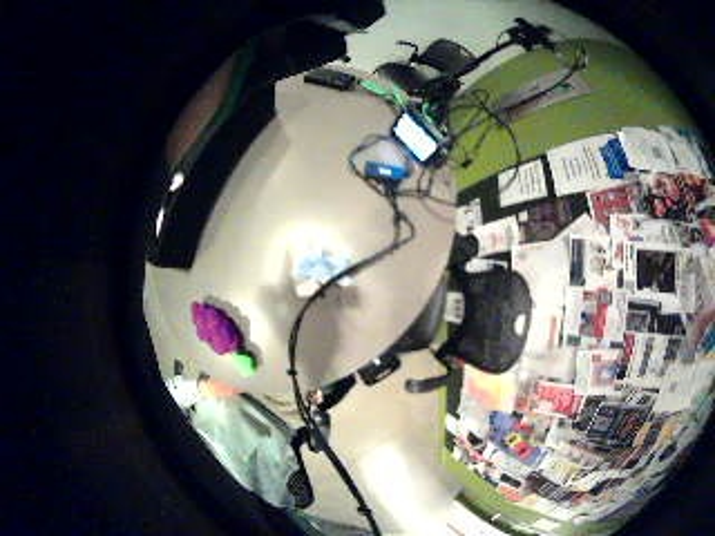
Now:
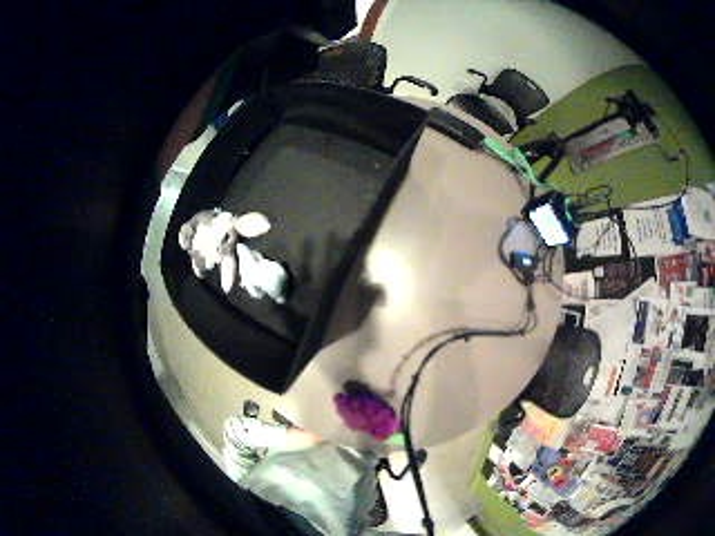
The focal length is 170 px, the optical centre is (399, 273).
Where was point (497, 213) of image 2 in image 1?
[353, 133]
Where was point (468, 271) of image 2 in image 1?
[305, 180]
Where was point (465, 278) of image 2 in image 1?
[302, 186]
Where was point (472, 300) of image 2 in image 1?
[309, 206]
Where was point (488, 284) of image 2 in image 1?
[330, 191]
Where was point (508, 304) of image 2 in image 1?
[360, 213]
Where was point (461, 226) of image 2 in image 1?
[305, 145]
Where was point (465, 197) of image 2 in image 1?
[318, 124]
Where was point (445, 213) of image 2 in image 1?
[292, 138]
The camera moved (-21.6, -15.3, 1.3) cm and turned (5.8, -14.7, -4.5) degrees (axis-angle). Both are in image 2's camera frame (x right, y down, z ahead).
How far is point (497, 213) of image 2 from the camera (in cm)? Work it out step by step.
Match in image 1: (353, 133)
Lens distortion: too large to triangulate
Estimated depth ≈ 33.3 cm
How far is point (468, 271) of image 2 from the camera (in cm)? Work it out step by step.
Match in image 1: (305, 180)
Lens distortion: too large to triangulate
Estimated depth ≈ 30.4 cm
